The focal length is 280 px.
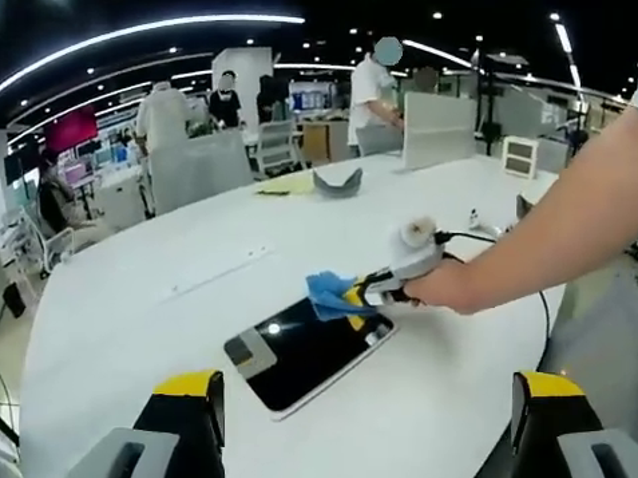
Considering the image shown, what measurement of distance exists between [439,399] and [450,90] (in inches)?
241.04

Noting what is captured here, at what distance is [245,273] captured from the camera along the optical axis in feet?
1.946

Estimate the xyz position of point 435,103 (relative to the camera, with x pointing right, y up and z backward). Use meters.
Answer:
(0.547, 0.676, -1.200)

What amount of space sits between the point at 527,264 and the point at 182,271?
672mm

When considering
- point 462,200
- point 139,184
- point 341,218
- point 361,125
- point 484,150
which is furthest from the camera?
point 139,184

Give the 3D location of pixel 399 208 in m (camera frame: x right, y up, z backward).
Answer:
(0.245, 0.096, -0.845)

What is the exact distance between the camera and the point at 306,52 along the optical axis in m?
5.230

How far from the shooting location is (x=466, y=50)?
4323 millimetres

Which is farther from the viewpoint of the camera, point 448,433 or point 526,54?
point 526,54

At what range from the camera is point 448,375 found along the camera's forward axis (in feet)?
1.044

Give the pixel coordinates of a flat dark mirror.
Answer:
(309,355)

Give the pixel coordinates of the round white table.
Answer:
(158,311)

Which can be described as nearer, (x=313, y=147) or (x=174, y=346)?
(x=174, y=346)

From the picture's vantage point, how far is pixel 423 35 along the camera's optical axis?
4.172 metres

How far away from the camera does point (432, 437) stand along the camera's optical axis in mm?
246

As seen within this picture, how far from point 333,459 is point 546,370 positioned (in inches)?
12.44

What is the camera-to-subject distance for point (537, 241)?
19.2 cm

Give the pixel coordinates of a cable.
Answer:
(547,323)

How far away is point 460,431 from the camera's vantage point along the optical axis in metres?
0.242

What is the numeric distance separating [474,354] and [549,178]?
1401 mm

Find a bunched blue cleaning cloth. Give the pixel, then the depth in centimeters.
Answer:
(333, 295), 46.9 centimeters
